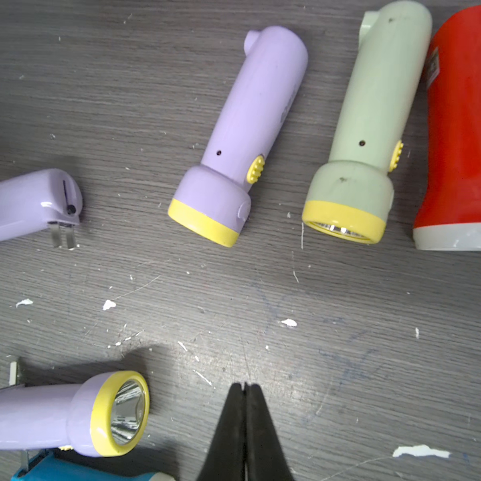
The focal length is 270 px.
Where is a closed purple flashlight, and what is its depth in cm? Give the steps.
Location: (246, 125)
Edges: (198, 233), (290, 31)
Span in the image = √((290 - 198)² + (233 - 31)²) = 222 px
Real span ≈ 11.7 cm
Distance = focal length · real span / span in the image = 270 · 11.7 / 222 = 14.2 cm
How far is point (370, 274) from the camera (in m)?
0.176
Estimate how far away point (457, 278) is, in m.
0.167
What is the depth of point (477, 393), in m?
0.166
